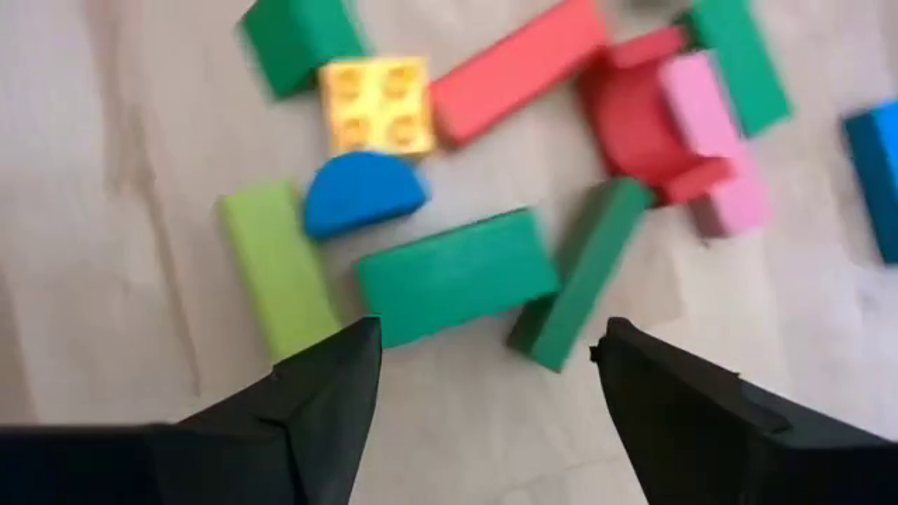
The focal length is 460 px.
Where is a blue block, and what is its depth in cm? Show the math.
Location: (366, 190)
Opposite edges: (305, 206), (412, 172)
Size in pixels = √((412 − 305)² + (206 − 172)²) = 112 px
True size ≈ 3.5 cm
Distance = focal length × true size / size in pixels = 460 × 3.5 / 112 = 14.4 cm
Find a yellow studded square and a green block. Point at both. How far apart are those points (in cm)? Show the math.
Yellow studded square: at (372, 86), depth ≈ 14.9 cm
Green block: at (453, 278), depth ≈ 14.3 cm
Gap in the image plane ≈ 6.8 cm
Depth gap = 14.9 − 14.3 = 0.6 cm
Total distance = √(gap in the image plane² + depth gap²) = √(6.8² + 0.6²) = 6.8 cm
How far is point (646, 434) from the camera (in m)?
0.09
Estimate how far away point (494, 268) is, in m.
0.15
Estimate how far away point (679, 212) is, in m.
0.19
